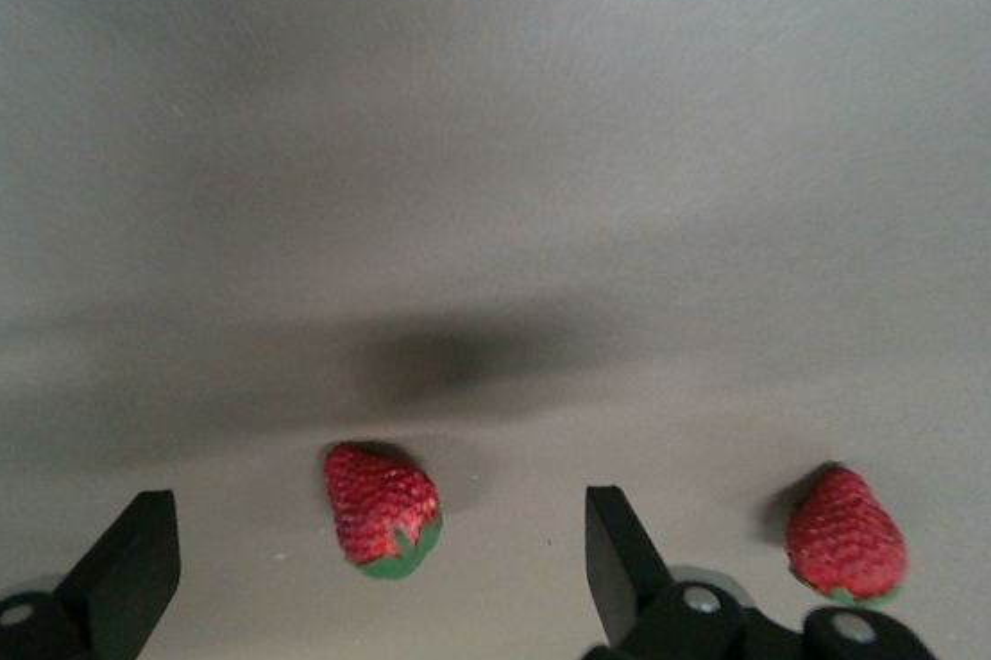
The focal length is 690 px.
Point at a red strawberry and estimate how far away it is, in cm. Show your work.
Pixel: (385, 503)
Opposite edges: (375, 449), (396, 576)
Size in the image = √((396 − 375)² + (576 − 449)²) = 129 px
Real size ≈ 3.5 cm
Depth = focal length × real size / size in the image = 690 × 3.5 / 129 = 18.7 cm
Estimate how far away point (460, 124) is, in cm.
16.1
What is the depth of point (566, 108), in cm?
16.0
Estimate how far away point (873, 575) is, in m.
0.194
